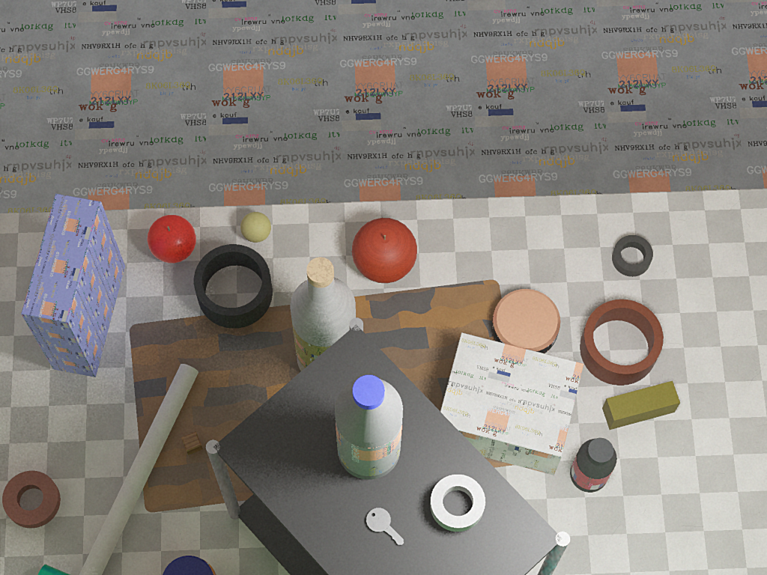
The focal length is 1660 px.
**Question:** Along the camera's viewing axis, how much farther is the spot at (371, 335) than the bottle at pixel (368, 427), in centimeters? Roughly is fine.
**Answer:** 53

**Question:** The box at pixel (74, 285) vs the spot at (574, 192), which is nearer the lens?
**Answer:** box at pixel (74, 285)

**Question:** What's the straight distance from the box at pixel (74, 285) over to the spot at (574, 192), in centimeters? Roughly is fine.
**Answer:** 138

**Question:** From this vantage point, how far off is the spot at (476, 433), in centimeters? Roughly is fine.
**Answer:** 198

